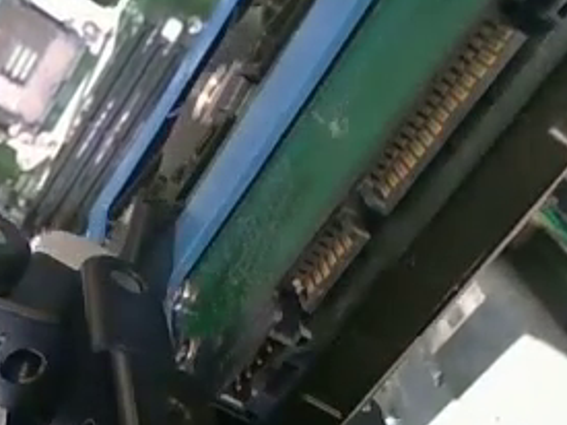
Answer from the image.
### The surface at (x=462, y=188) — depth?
roughly 0.101 m

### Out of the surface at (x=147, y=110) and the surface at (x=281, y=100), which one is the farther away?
the surface at (x=147, y=110)

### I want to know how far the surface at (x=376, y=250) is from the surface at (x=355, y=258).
roughly 0.003 m

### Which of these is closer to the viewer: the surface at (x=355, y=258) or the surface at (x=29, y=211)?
the surface at (x=355, y=258)

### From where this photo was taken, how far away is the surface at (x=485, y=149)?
roughly 0.100 m

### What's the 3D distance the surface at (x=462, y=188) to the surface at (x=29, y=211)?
roughly 0.414 m

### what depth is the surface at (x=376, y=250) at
roughly 0.105 m

